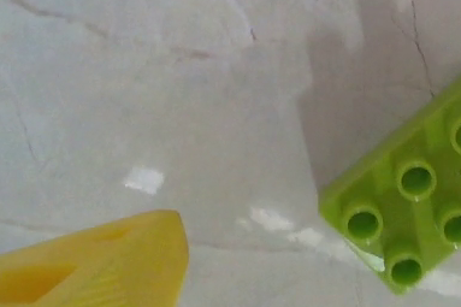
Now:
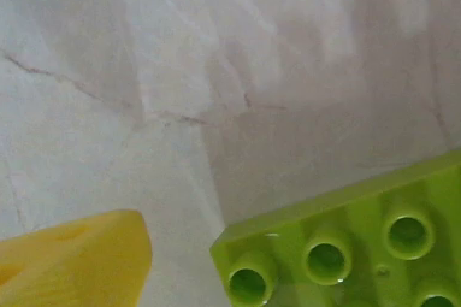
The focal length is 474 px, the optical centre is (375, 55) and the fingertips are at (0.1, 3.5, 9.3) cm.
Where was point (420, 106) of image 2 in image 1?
[402, 35]
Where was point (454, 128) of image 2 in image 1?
[429, 52]
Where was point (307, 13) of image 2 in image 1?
out of view
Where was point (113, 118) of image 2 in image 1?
[125, 54]
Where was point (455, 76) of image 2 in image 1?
[430, 10]
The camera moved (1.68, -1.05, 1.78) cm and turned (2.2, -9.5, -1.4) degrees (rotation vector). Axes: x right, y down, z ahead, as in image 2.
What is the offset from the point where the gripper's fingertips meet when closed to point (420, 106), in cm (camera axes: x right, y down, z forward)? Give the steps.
In image 1: (402, 35)
Lens distortion: small
Corrected for the turn = (402, 35) rotated by (-2.2, 9.5, 1.4) degrees = (483, 55)
Disparity in x = 483 - 420 = 63 px
Pixels from centre = 483 - 375 = 108 px
Depth = (focal length × move right - pixels from centre × move ahead) / disparity = (474 × 1.68 - 108 × 1.78) / 63 = (796.32 - 192.24) / 63 = 604.08 / 63 = 9.6 cm
Right of the camera = (x - centre x) × depth / focal length = (420 - 375) × 9.6 / 474 = 0.9 cm
Down from the camera = (y - centre y) × depth / focal length = (106 - 55) × 9.6 / 474 = 1.0 cm
From the fingertips = (right, down, depth) - fingertips = (0.9, 1.0, 9.6) - (0.1, 3.5, 9.3) = (0.8, -2.5, 0.3) cm
Would the fingertips close on that exact spot? no
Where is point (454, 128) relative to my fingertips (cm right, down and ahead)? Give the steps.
In image 1: (429, 52)
Lens distortion: small
Corrected for the turn = (429, 52) rotated by (-2.2, 9.5, 1.4) degrees = (511, 73)
Disparity in x = 511 - 454 = 57 px
Pixels from centre = 511 - 375 = 136 px
Depth = (focal length × move right - pixels from centre × move ahead) / disparity = (474 × 1.68 - 136 × 1.78) / 57 = (796.32 - 242.08) / 57 = 554.24 / 57 = 9.7 cm
Right of the camera = (x - centre x) × depth / focal length = (454 - 375) × 9.7 / 474 = 1.6 cm
Down from the camera = (y - centre y) × depth / focal length = (128 - 55) × 9.7 / 474 = 1.5 cm
From the fingertips = (right, down, depth) - fingertips = (1.6, 1.5, 9.7) - (0.1, 3.5, 9.3) = (1.5, -2.0, 0.4) cm
Would the fingertips close on that exact spot? maybe
